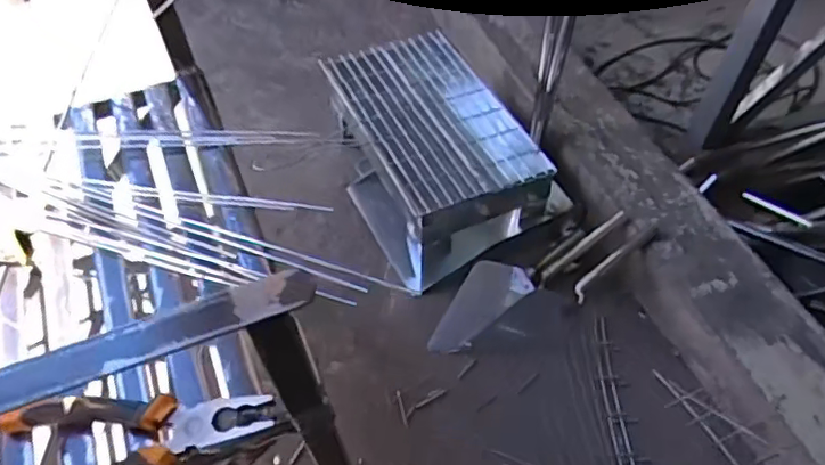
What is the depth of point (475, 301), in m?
0.960
